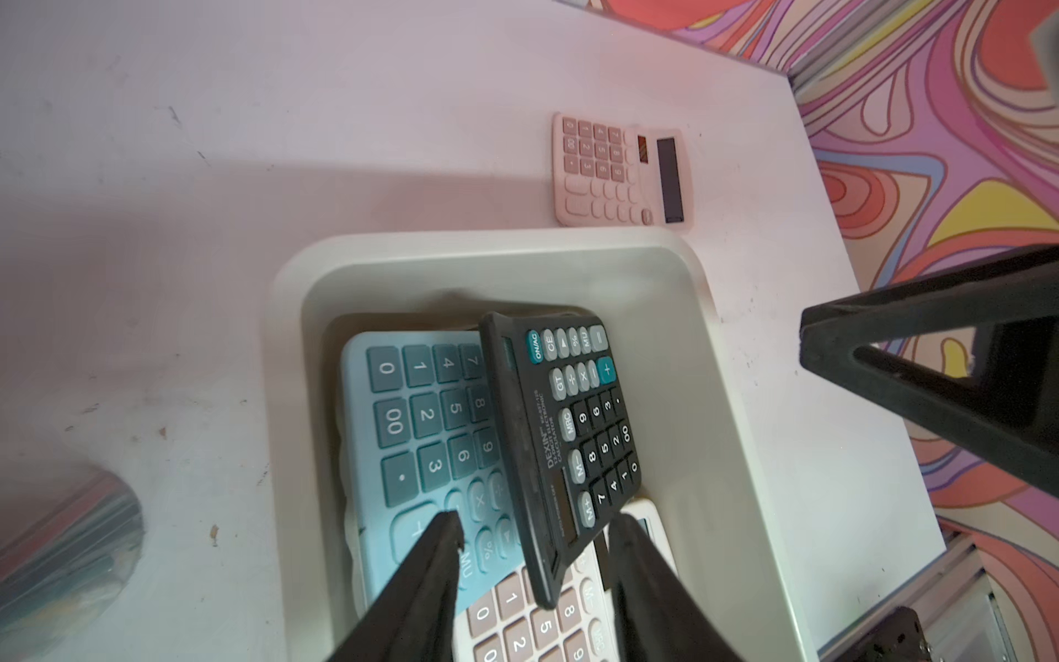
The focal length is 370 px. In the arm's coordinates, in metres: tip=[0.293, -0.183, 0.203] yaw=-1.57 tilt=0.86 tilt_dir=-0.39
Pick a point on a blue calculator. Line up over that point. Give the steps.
Blue calculator: pixel (421, 447)
Going straight down, the gripper lands at: (454, 498)
Gap right in the image ≈ -0.017 m
Gap up in the image ≈ 0.021 m
Image right, in the arm's axes = (cos(yaw), sin(yaw)) = (cos(-1.57), sin(-1.57)) = (0.001, -1.000)
Image up, in the arm's axes = (-sin(yaw), cos(yaw)) = (1.000, 0.001)
Move = gap right × image right + gap up × image up = -0.017 × (0.001, -1.000) + 0.021 × (1.000, 0.001) = (0.021, 0.017) m
New position = tip + move = (0.293, -0.183) + (0.021, 0.017) = (0.314, -0.166) m
Length of the move = √(0.021² + 0.017²) = 0.027 m
Lined up before moving (within 0.02 m)? 0.027 ≥ 0.02, so no
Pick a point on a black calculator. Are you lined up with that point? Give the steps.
Black calculator: pixel (568, 449)
Going straight down, the gripper lands at: (454, 498)
Gap right in the image ≈ 0.060 m
Gap up in the image ≈ 0.021 m
Image right, in the arm's axes = (cos(yaw), sin(yaw)) = (cos(-1.57), sin(-1.57)) = (0.001, -1.000)
Image up, in the arm's axes = (-sin(yaw), cos(yaw)) = (1.000, 0.001)
Move = gap right × image right + gap up × image up = 0.060 × (0.001, -1.000) + 0.021 × (1.000, 0.001) = (0.021, -0.060) m
New position = tip + move = (0.293, -0.183) + (0.021, -0.060) = (0.314, -0.243) m
Length of the move = √(0.021² + (-0.060)²) = 0.064 m
Lined up (within 0.02 m)? 0.064 ≥ 0.02, so no
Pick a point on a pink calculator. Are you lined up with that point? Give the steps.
Pink calculator: pixel (619, 169)
Going straight down, the gripper lands at: (454, 498)
Gap right in the image ≈ 0.169 m
Gap up in the image ≈ 0.279 m
Image right, in the arm's axes = (cos(yaw), sin(yaw)) = (cos(-1.57), sin(-1.57)) = (0.001, -1.000)
Image up, in the arm's axes = (-sin(yaw), cos(yaw)) = (1.000, 0.001)
Move = gap right × image right + gap up × image up = 0.169 × (0.001, -1.000) + 0.279 × (1.000, 0.001) = (0.279, -0.169) m
New position = tip + move = (0.293, -0.183) + (0.279, -0.169) = (0.572, -0.352) m
Length of the move = √(0.279² + (-0.169)²) = 0.326 m
Lined up (within 0.02 m)? 0.326 ≥ 0.02, so no
